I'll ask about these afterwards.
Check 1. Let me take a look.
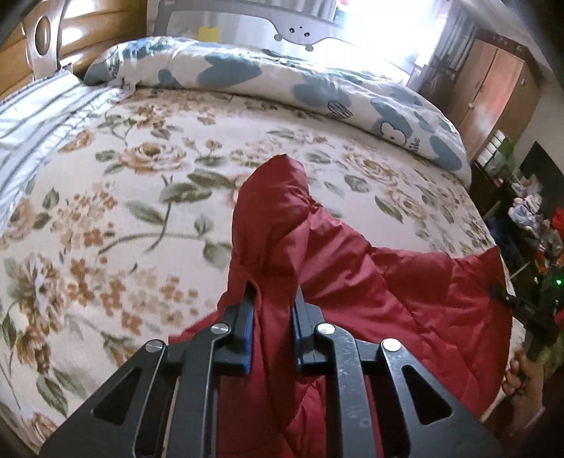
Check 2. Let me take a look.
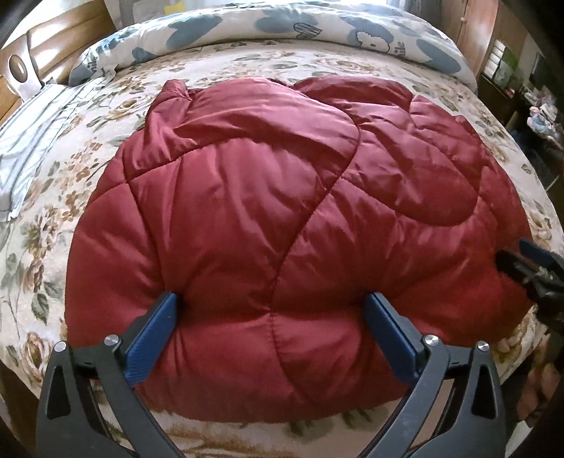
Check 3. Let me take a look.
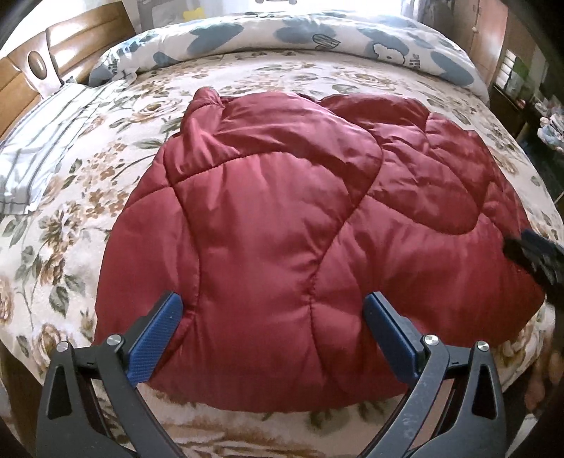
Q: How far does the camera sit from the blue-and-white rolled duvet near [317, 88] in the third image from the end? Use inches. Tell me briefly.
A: About 25.7 inches.
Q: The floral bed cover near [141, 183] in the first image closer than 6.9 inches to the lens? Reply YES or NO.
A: NO
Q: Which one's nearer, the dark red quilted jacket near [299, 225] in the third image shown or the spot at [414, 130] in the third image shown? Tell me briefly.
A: Should be the dark red quilted jacket near [299, 225] in the third image shown.
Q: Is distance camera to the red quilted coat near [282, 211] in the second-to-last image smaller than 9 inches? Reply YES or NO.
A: YES
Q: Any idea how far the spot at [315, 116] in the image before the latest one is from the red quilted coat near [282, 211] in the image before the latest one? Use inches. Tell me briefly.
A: Approximately 3.5 inches.
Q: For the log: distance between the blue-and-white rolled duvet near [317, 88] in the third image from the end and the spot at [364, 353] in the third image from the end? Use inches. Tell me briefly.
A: 32.4 inches or so.
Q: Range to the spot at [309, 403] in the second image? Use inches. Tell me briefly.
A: That's 3.2 inches.
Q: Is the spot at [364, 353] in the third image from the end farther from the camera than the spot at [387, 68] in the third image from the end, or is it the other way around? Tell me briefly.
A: The more distant is the spot at [387, 68] in the third image from the end.
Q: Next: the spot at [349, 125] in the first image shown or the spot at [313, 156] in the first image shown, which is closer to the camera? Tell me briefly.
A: Closer: the spot at [313, 156] in the first image shown
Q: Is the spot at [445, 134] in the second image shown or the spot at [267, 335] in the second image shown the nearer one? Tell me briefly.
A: The spot at [267, 335] in the second image shown is closer.
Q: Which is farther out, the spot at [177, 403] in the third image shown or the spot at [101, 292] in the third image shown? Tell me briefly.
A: The spot at [177, 403] in the third image shown is more distant.
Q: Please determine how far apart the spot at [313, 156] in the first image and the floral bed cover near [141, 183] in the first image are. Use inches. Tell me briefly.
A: I'd say 15.7 inches.
